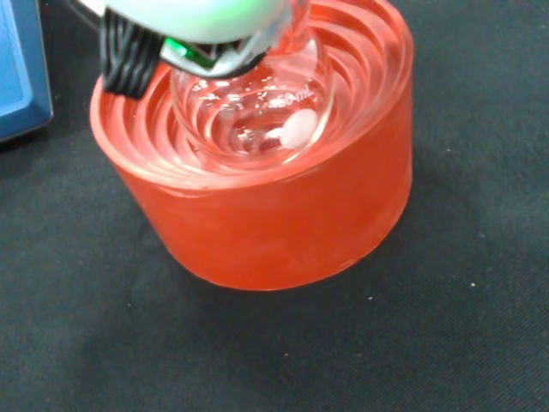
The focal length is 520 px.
Depth-wise, which is further back, the point at (255, 390) or the point at (148, 285)?
Answer:
The point at (148, 285).
Is the point at (454, 275) set back farther from the camera than the point at (481, 90)? Answer yes or no.
Answer:
No.
Give me the depth of the point at (344, 296).
Answer:
0.155 m.
please estimate depth for the bulb at (257, 115)
Answer:
0.151 m.
How far apart are the bulb at (257, 115) and the point at (481, 90) in real space, point to point?
Answer:
0.096 m.
depth from camera for the point at (433, 277)
Answer:
0.153 m.
Can you tell how far the point at (227, 387) is from the camera?
Answer:
0.145 m.
